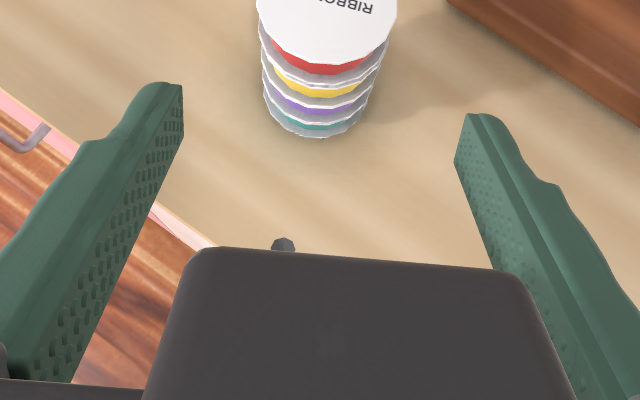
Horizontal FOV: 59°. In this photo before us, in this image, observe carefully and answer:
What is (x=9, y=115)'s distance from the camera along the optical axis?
105.4 centimetres

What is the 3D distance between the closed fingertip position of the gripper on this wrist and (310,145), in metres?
0.148

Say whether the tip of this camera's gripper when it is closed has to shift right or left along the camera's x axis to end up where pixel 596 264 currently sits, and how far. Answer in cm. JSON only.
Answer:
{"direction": "right", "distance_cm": 5.2}

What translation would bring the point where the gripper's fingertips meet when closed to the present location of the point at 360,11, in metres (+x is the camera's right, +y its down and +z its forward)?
(0.016, -0.057, 0.071)

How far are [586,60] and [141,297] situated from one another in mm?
930

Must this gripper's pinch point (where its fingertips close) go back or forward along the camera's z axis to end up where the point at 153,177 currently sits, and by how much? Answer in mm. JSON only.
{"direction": "back", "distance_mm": 31}

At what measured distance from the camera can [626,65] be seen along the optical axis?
1.024 feet

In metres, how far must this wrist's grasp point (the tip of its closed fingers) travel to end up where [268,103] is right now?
0.156

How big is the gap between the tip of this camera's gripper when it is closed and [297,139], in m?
0.149

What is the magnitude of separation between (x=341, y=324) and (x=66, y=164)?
1.184 metres

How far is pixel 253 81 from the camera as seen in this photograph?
0.322 metres

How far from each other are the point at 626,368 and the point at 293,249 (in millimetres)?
62

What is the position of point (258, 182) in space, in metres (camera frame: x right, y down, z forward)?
(-0.033, -0.009, 0.308)

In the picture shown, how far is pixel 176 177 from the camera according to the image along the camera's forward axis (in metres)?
0.306

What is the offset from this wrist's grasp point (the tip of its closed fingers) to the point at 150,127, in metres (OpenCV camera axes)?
(-0.042, 0.005, -0.030)

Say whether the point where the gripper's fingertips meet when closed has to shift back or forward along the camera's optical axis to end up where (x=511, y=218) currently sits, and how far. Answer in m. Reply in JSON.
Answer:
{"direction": "back", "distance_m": 0.044}

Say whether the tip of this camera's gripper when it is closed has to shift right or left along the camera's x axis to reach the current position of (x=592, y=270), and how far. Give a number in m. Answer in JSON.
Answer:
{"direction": "right", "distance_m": 0.050}

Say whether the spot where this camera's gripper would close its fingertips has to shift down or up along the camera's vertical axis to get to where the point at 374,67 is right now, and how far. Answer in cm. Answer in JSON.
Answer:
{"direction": "up", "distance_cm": 3.7}

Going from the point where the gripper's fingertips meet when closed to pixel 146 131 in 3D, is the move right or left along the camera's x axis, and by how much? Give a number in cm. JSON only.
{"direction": "left", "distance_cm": 4.2}

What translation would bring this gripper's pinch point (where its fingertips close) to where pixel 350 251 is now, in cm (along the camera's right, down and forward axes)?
(1.5, 4.9, 13.6)
